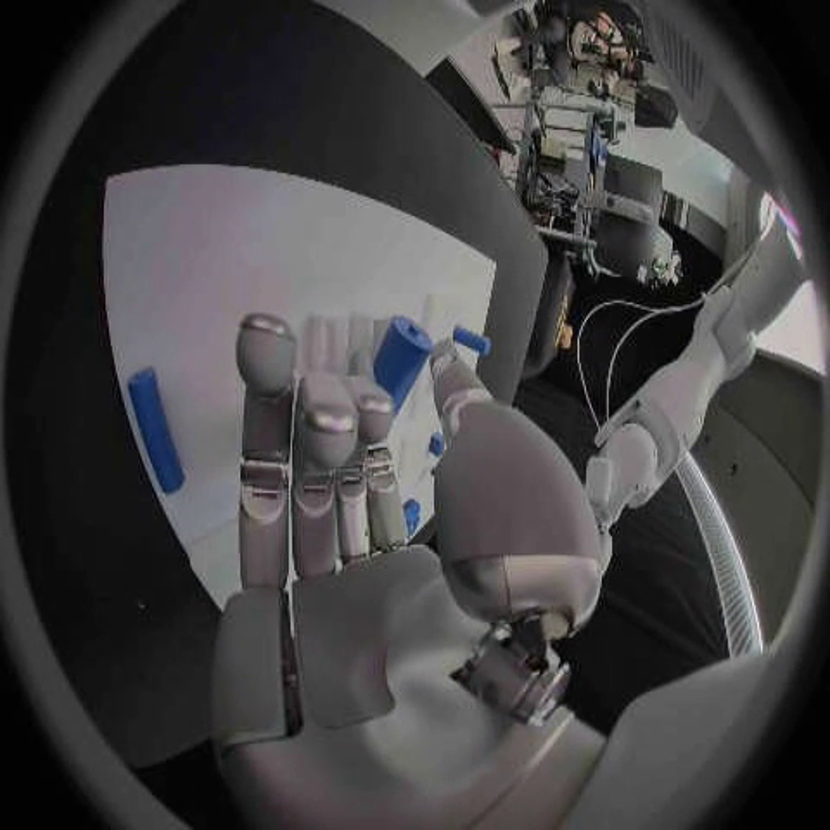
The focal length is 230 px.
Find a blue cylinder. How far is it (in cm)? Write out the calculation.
Pixel: (405, 350)
Edges: (377, 353), (417, 373)
Size in the image = sqrt((417 - 377)**2 + (373 - 353)**2) = 45 px
True size ~ 3.1 cm
Distance = focal length * true size / size in the image = 230 * 3.1 / 45 = 15.8 cm
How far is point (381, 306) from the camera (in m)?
0.168
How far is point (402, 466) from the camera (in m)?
0.274
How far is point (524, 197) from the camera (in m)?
0.994
